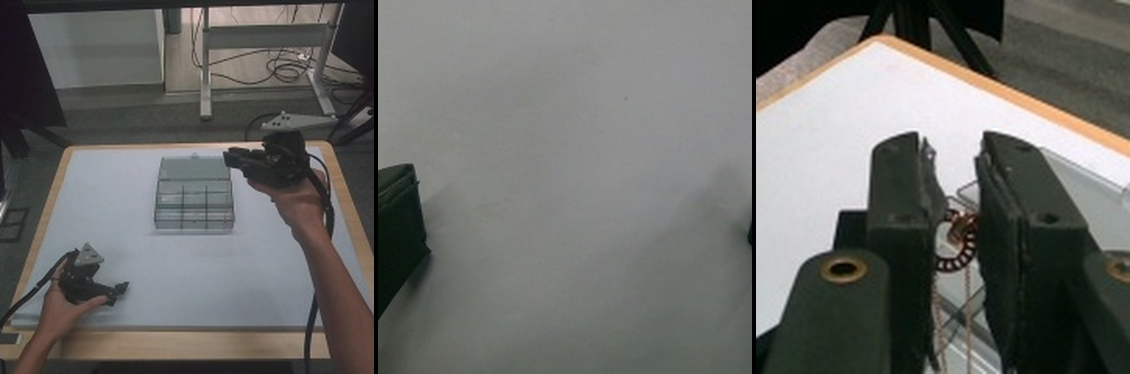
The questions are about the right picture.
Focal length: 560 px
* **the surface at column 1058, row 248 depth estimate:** 7.8 cm
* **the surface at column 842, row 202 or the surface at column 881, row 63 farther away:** the surface at column 881, row 63
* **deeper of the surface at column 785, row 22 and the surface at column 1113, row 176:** the surface at column 785, row 22
